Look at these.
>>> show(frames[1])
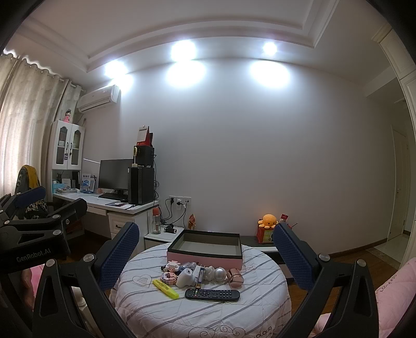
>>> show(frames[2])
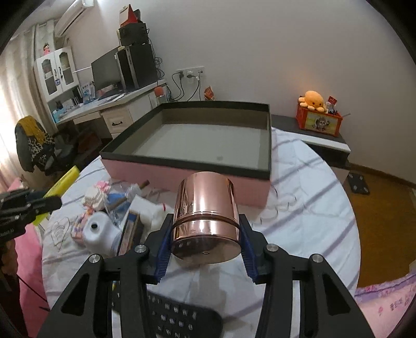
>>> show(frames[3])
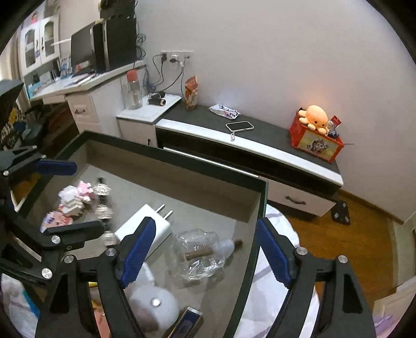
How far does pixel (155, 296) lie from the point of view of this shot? around 0.09 m
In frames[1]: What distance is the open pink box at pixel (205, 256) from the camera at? around 0.53 m
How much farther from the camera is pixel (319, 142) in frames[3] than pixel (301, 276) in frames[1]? 0.68 m
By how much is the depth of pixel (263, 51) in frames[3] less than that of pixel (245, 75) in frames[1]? 0.94 m
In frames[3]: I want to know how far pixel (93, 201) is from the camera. around 0.18 m
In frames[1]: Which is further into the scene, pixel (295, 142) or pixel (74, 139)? pixel (74, 139)
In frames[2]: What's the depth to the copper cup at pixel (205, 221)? around 0.09 m
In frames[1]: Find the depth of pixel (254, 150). around 1.61 m
